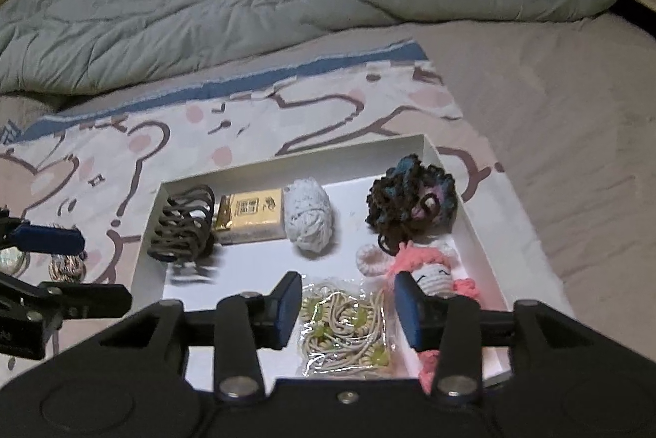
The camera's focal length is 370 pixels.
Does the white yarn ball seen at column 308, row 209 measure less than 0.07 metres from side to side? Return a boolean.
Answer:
True
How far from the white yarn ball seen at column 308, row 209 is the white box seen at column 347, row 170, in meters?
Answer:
About 0.091 metres.
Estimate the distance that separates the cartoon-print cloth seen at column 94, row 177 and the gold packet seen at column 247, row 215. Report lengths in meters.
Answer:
About 0.322 metres.
